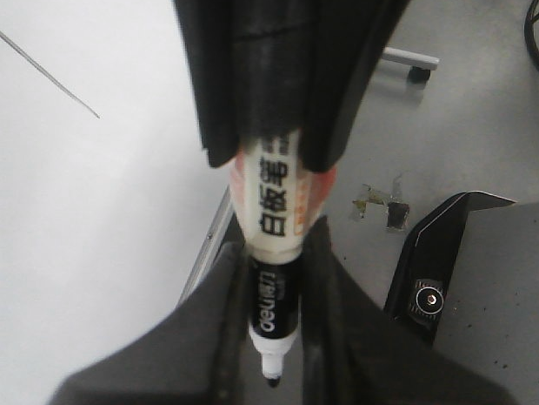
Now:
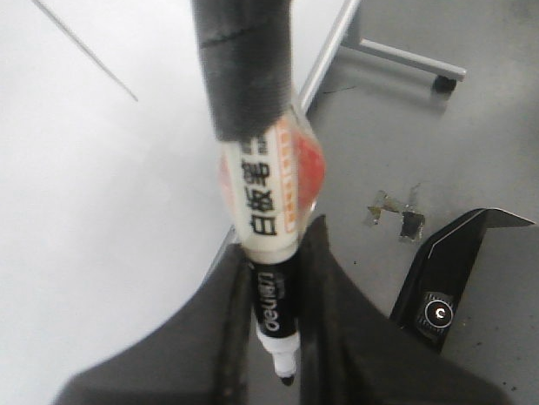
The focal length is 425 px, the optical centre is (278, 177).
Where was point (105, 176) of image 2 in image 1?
[74, 193]
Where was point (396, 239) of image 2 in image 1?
[383, 230]
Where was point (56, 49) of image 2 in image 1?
[12, 72]
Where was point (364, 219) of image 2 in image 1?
[350, 213]
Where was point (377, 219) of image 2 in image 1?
[363, 212]
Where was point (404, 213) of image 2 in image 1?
[389, 204]
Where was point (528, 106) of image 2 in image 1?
[501, 89]
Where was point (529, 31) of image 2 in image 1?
[496, 15]
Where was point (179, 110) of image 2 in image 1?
[144, 121]
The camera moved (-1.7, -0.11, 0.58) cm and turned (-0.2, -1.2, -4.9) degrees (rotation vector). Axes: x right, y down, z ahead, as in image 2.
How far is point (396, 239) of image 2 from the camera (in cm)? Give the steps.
Match in image 1: (383, 230)
Lens distortion: small
Corrected for the turn = (383, 230) rotated by (0.2, 1.2, 4.9) degrees = (388, 238)
Disparity in x = 388 − 396 = -8 px, too small to triangulate
Depth ≈ 108.1 cm
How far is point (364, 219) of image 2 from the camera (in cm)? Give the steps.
Match in image 1: (350, 213)
Lens distortion: small
Corrected for the turn = (350, 213) rotated by (0.2, 1.2, 4.9) degrees = (356, 218)
Disparity in x = 356 − 364 = -8 px, too small to triangulate
Depth ≈ 111.5 cm
